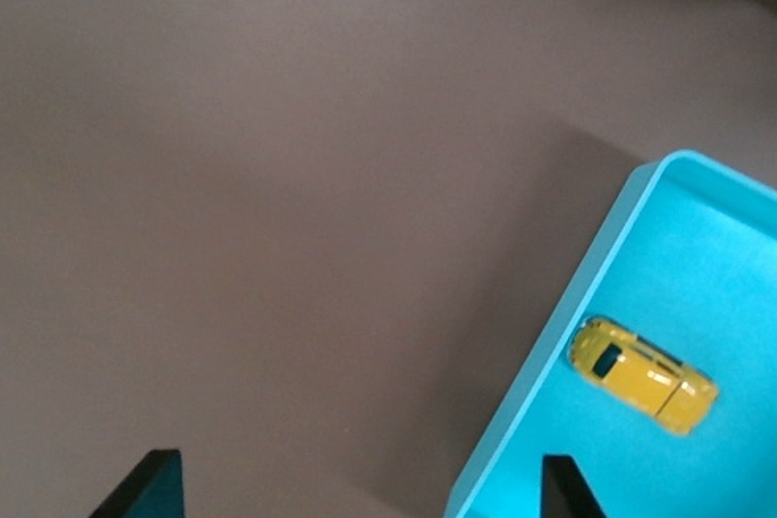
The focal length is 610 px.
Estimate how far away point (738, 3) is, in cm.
40.6
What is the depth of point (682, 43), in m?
0.415
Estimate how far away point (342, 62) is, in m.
0.449
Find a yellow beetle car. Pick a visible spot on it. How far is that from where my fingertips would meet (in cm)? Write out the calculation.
Where the fingertips would meet: at (367, 468), depth ≈ 16.4 cm
Yellow beetle car: at (610, 354), depth ≈ 42.2 cm
Forward = object depth - fingertip depth = 42.2 - 16.4 = 25.8 cm
Right of the fingertips ≈ 15.1 cm
Down from the fingertips ≈ 1.6 cm
Straight-line distance = sqrt(forward^2 + right^2 + down^2) = sqrt(25.8^2 + 15.1^2 + 1.6^2) = 29.9 cm
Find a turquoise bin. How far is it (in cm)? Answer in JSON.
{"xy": [749, 285], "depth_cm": 43.5}
